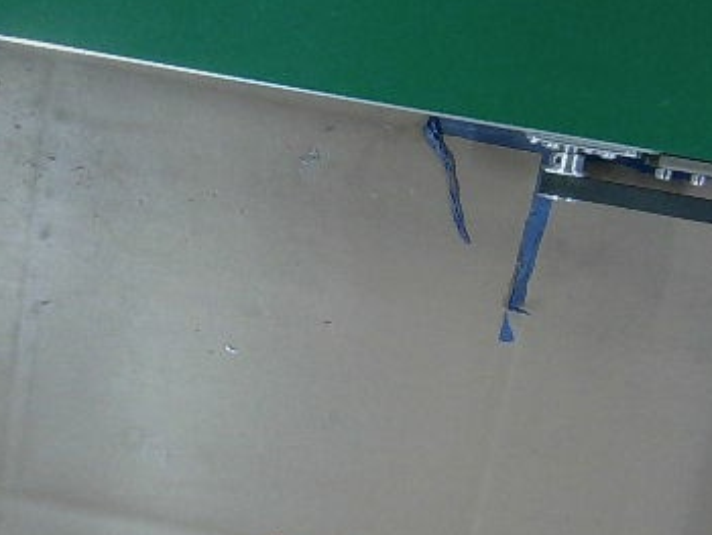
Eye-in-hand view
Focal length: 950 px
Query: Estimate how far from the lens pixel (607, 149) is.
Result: Roughly 0.398 m
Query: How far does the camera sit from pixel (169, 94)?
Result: Roughly 0.478 m
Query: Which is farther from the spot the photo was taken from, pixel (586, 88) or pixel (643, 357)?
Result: Pixel (643, 357)
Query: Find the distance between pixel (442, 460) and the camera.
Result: Roughly 0.493 m
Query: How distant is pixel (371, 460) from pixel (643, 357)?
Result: Roughly 0.151 m
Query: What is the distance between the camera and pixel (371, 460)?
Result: Roughly 0.496 m
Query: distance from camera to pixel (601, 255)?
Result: Roughly 0.475 m
